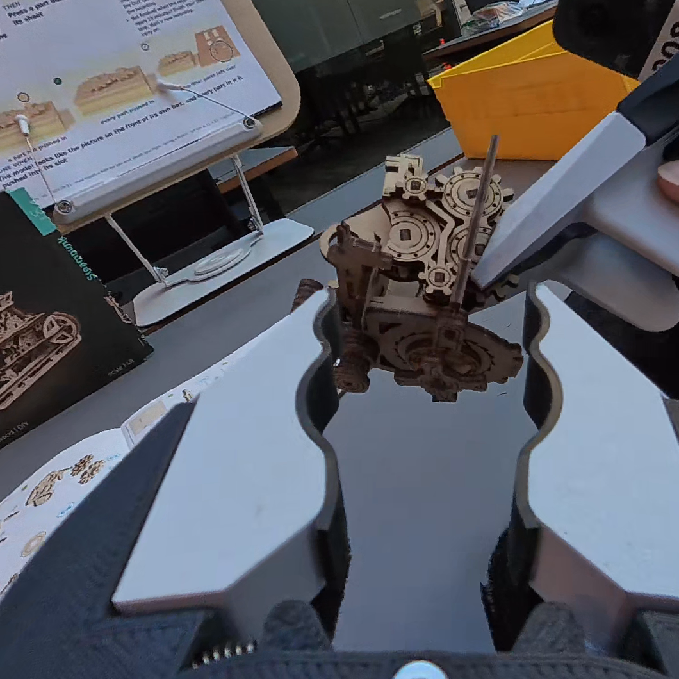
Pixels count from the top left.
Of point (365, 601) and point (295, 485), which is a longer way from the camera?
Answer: point (365, 601)
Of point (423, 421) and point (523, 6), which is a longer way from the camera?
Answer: point (523, 6)
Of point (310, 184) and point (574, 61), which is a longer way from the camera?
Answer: point (310, 184)
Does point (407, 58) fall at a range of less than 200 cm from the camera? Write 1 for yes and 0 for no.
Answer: 0
